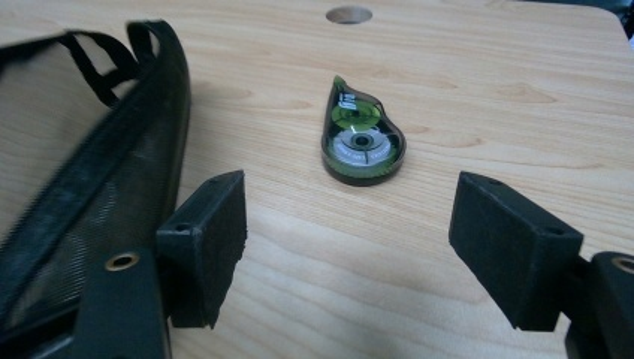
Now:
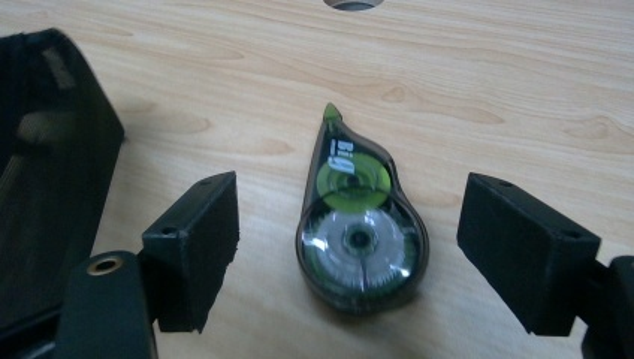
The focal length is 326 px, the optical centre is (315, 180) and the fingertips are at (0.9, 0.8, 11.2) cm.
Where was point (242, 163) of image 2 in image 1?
[277, 114]
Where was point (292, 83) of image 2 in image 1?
[307, 68]
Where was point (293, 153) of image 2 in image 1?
[312, 107]
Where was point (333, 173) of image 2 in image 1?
[342, 110]
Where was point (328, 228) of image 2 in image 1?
[341, 137]
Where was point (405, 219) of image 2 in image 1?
[390, 130]
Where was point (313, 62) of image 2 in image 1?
[322, 55]
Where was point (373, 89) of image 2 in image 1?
[366, 70]
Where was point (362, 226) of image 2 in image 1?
[363, 134]
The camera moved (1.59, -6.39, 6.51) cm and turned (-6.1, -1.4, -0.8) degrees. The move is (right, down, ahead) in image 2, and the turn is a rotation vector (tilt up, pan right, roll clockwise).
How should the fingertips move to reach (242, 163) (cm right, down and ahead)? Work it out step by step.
Match in image 1: (277, 114)
Lens distortion: small
With the camera's turn undone = (277, 114) rotated by (6.1, 1.4, 0.8) degrees = (285, 77)
Parallax in y = 77 - 163 = -86 px
Pixels from centre = 77 - 180 = -103 px
Depth = (focal length * move down - pixels from centre * move ahead) / parallax = (326 * (-6.39) - (-103) * 6.51) / (-86) = (-2083.14 - (-670.53)) / (-86) = -1412.61 / (-86) = 16.4 cm
Right of the camera = (x - centre x) * depth / focal length = (242 - 315) * 16.4 / 326 = -3.7 cm
Down from the camera = (y - centre y) * depth / focal length = (163 - 180) * 16.4 / 326 = -0.9 cm
Offset = (right, down, depth) - fingertips = (-3.7, -0.9, 16.4) - (0.9, 0.8, 11.2) = (-4.6, -1.7, 5.2) cm
Would the fingertips close on that exact spot? no
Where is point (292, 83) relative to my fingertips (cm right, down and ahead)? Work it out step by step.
Match in image 1: (307, 68)
Lens distortion: small
With the camera's turn undone = (307, 68) rotated by (6.1, 1.4, 0.8) degrees = (317, 28)
Parallax in y = 28 - 83 = -55 px
Pixels from centre = 28 - 180 = -152 px
Depth = (focal length * move down - pixels from centre * move ahead) / parallax = (326 * (-6.39) - (-152) * 6.51) / (-55) = (-2083.14 - (-989.52)) / (-55) = -1093.62 / (-55) = 19.9 cm
Right of the camera = (x - centre x) * depth / focal length = (292 - 315) * 19.9 / 326 = -1.4 cm
Down from the camera = (y - centre y) * depth / focal length = (83 - 180) * 19.9 / 326 = -5.9 cm
Offset = (right, down, depth) - fingertips = (-1.4, -5.9, 19.9) - (0.9, 0.8, 11.2) = (-2.3, -6.7, 8.7) cm
Would the fingertips close on that exact spot? no
